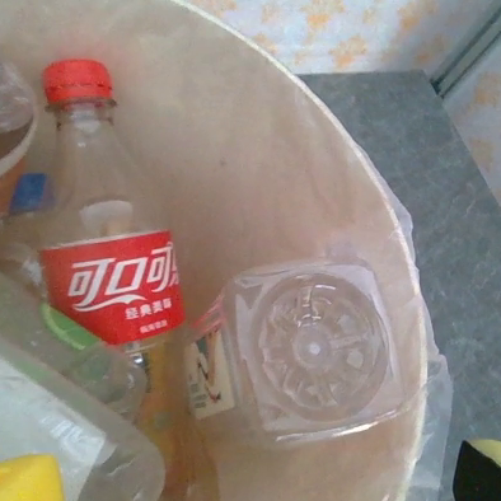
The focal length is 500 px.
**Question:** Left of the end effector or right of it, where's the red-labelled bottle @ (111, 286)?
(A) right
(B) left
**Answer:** (B)

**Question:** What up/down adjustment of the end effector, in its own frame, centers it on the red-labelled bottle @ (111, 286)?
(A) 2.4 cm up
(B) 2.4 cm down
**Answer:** (B)

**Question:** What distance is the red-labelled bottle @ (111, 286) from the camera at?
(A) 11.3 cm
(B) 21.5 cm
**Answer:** (B)

